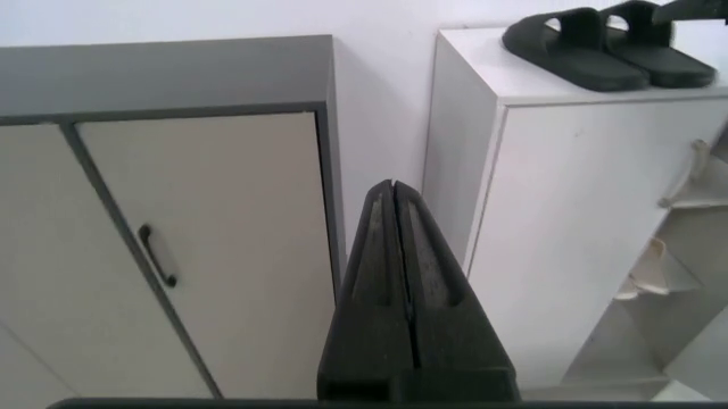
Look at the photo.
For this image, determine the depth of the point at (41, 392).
728 mm
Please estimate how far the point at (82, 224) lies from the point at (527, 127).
553 mm
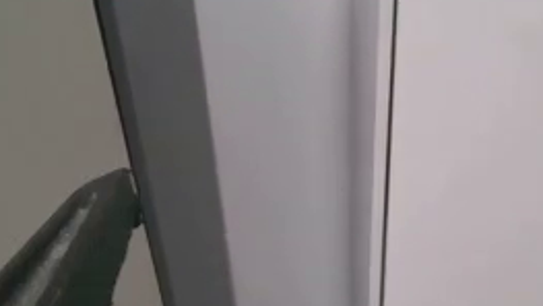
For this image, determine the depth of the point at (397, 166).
553 mm
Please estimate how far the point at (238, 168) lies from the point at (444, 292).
382 mm
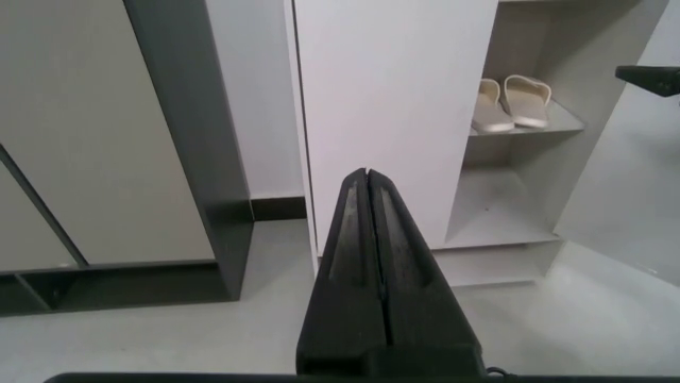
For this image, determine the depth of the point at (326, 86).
508 mm
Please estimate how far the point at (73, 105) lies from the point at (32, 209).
245 mm
